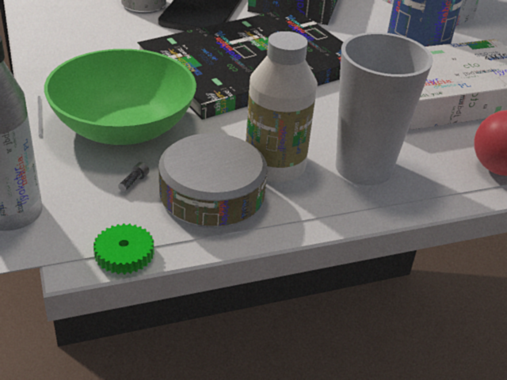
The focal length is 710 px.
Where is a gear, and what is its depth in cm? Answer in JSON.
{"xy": [123, 248], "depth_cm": 50.8}
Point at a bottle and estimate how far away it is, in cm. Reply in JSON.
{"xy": [282, 107], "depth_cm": 55.0}
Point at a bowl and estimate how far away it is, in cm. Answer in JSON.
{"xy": [120, 94], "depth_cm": 67.2}
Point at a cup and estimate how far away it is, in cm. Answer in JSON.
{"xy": [377, 103], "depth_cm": 54.1}
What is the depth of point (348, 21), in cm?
84.8
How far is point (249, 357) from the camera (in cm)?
155.3
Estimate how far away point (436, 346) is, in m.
1.61
